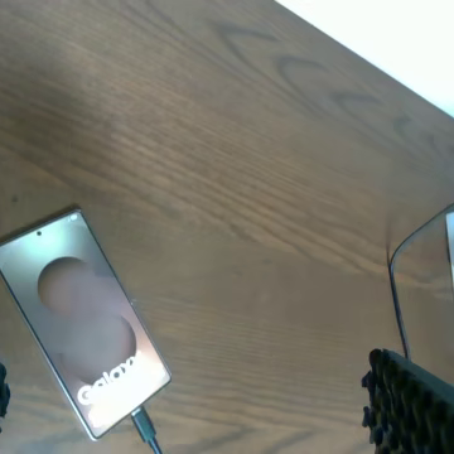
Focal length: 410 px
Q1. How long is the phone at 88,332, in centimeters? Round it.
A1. Best guess, 16 cm.

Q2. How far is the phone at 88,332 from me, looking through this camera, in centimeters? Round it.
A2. Roughly 32 cm from the viewpoint.

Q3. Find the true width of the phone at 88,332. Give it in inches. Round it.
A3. 3 in, roughly.

